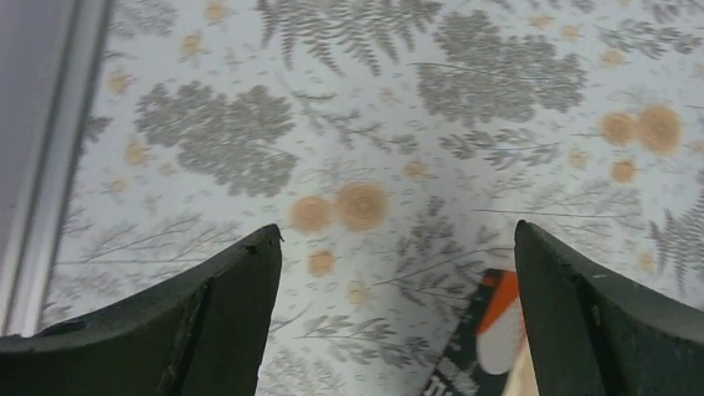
fingertips to the packet at x=478, y=370 under 9 centimetres?
a. No
b. Yes
a

